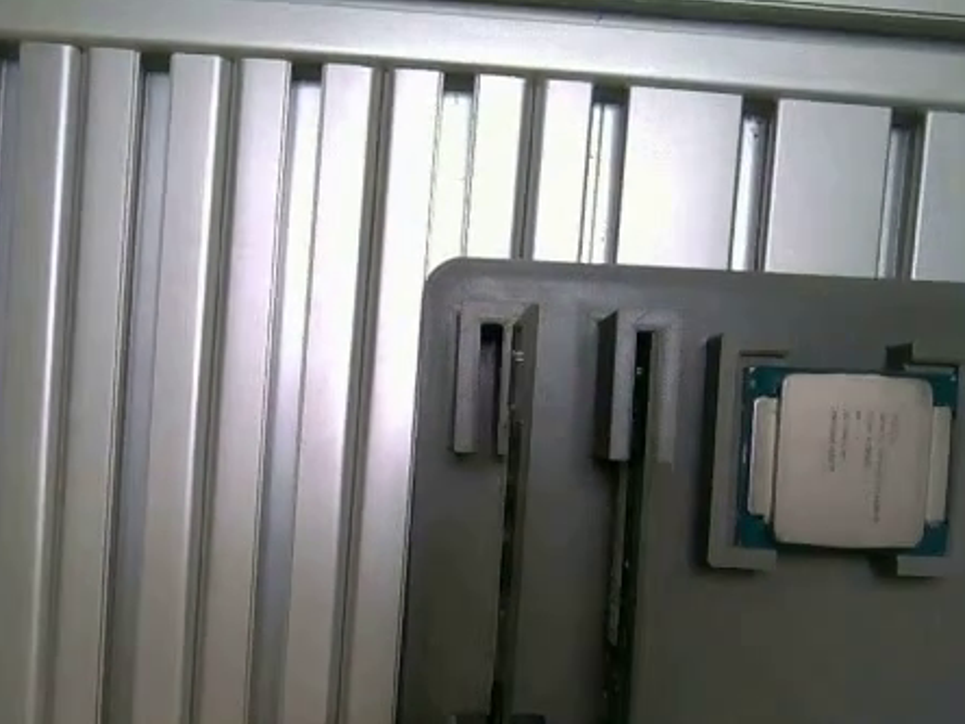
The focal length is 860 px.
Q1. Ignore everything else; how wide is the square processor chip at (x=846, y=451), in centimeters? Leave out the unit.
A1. 5.1

